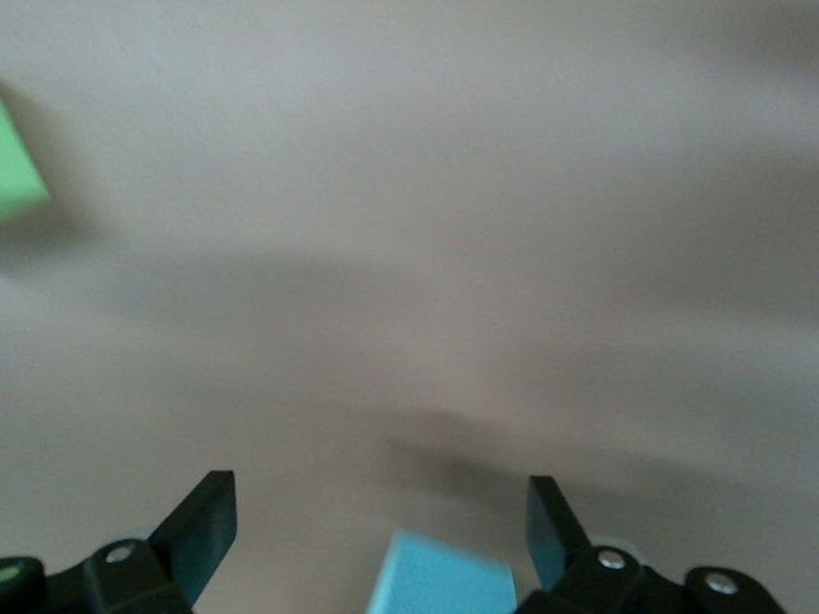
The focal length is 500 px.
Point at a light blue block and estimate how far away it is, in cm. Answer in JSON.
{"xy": [428, 576], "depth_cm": 18.3}
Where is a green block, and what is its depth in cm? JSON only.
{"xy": [23, 191], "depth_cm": 22.2}
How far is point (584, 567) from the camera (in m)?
0.10
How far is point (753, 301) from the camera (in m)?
0.20
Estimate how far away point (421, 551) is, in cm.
19.4
